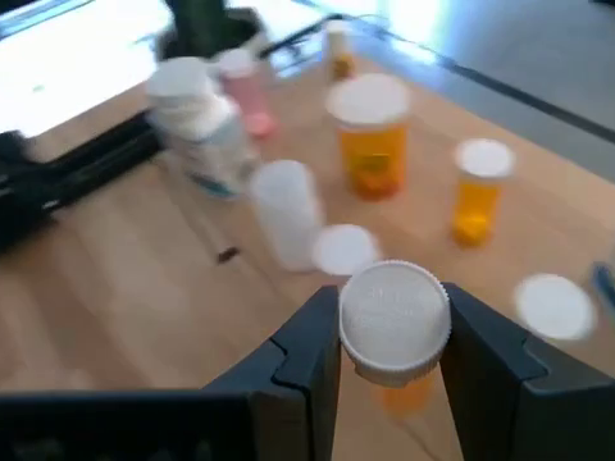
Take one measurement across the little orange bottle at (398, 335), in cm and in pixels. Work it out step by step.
True size ≈ 2.4 cm
Endpoints: (352, 359), (449, 310)
Size in the image = √((449 − 352)² + (359 − 310)²) = 109 px
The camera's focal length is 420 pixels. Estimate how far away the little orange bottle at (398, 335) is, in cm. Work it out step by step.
Depth = focal length × true size ÷ size in the image = 420 × 2.4 ÷ 109 = 9.2 cm
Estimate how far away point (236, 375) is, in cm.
6.1
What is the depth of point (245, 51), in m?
0.284
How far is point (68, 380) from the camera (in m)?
0.373
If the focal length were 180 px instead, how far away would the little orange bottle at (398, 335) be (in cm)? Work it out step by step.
Depth = focal length × true size ÷ size in the image = 180 × 2.4 ÷ 109 = 4.0 cm
